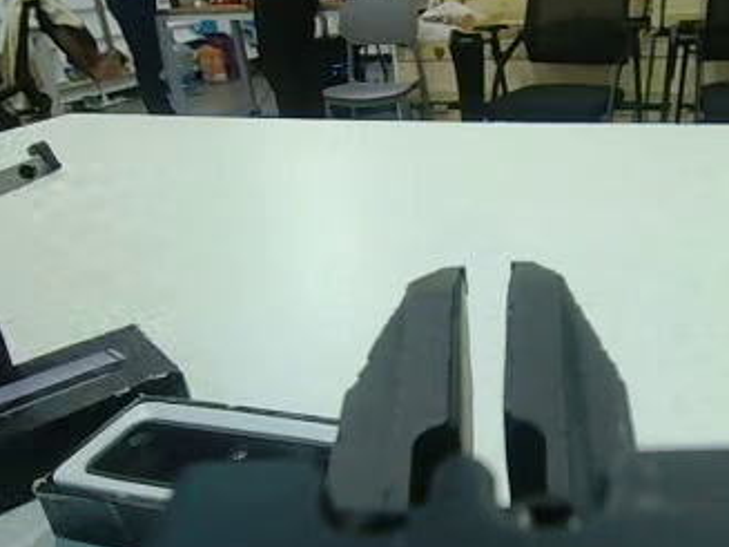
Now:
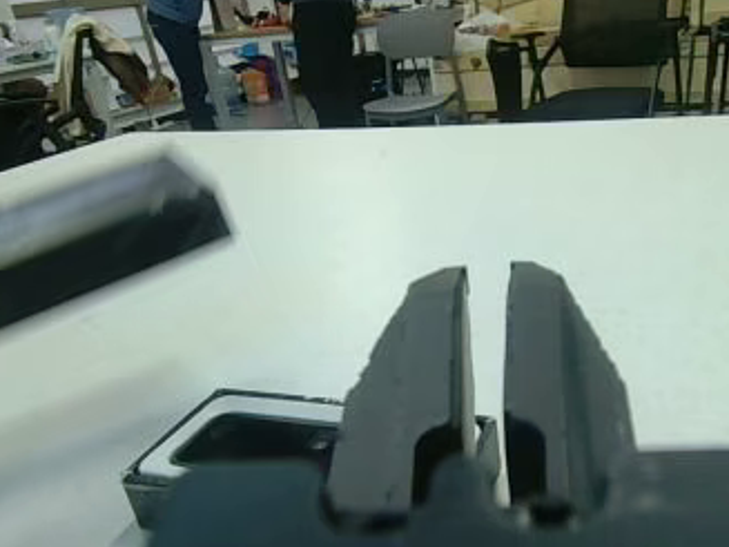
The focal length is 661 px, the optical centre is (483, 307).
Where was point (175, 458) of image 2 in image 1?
[90, 467]
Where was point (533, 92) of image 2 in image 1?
[496, 85]
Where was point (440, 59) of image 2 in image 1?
[403, 46]
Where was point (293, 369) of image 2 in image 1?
[224, 372]
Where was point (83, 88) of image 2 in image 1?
[29, 60]
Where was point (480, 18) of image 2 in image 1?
[444, 8]
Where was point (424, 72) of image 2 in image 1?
[387, 58]
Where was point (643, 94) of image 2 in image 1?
[603, 92]
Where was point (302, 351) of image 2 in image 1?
[234, 354]
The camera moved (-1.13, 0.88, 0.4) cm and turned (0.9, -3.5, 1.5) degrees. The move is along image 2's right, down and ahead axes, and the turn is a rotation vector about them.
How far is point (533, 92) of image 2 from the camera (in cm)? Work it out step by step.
Same point in image 1: (496, 85)
Lens distortion: small
Without the rotation = (496, 85) rotated by (-0.9, 3.5, -1.5) degrees = (531, 95)
Shift in y = 95 − 92 = 3 px, too small to triangulate
Depth by eye ≈ 257.7 cm
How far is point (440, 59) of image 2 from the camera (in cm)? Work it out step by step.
Same point in image 1: (403, 46)
Lens distortion: small
Without the rotation = (403, 46) rotated by (-0.9, 3.5, -1.5) degrees = (437, 61)
Shift in x = 437 − 440 = -3 px, too small to triangulate
Depth by eye ≈ 285.1 cm
